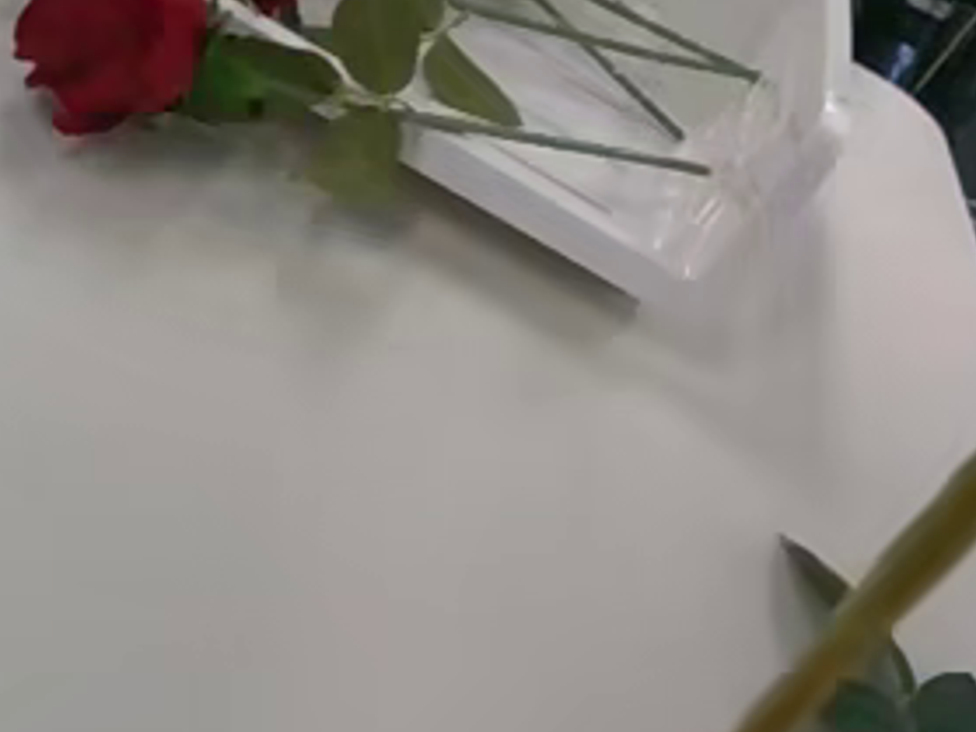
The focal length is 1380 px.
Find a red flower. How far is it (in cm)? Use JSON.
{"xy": [110, 26], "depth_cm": 48.7}
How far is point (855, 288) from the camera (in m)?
0.73
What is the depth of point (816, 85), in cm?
61.0
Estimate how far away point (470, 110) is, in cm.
64.8
